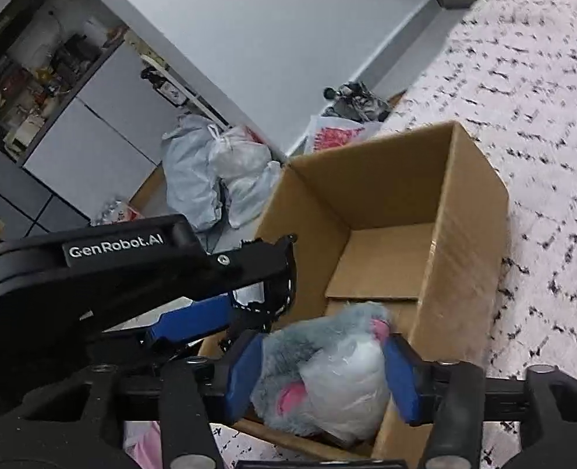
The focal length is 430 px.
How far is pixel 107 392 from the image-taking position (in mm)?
79

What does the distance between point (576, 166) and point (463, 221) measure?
12.5 cm

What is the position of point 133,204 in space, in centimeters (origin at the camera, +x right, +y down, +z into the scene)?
(-88.7, -16.9, 238.1)

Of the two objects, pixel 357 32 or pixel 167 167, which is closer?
pixel 357 32

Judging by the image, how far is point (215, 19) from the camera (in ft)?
3.839

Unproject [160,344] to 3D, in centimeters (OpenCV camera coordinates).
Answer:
(-6.5, 5.5, 20.8)

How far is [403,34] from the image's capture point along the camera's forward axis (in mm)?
1451

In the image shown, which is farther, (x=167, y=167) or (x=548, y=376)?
(x=167, y=167)

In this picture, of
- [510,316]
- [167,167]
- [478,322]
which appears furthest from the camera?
[167,167]

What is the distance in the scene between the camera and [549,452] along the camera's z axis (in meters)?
0.052

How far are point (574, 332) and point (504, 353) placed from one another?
0.046 meters

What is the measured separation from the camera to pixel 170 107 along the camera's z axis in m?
2.314

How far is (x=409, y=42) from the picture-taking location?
146.5cm

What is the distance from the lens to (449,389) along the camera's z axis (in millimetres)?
81

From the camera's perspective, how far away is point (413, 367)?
0.313 feet

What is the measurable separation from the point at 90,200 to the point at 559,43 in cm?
238.2

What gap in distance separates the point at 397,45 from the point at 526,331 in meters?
1.455

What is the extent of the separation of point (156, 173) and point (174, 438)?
2463 millimetres

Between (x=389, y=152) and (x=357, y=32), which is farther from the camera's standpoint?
(x=357, y=32)

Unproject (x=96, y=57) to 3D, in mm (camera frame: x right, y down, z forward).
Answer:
(-1096, -988, 2141)

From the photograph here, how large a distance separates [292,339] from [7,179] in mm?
2865

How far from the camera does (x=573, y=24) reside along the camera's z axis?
1.058ft

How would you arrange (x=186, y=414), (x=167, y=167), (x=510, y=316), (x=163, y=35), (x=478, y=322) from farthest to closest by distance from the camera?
(x=167, y=167), (x=163, y=35), (x=510, y=316), (x=478, y=322), (x=186, y=414)
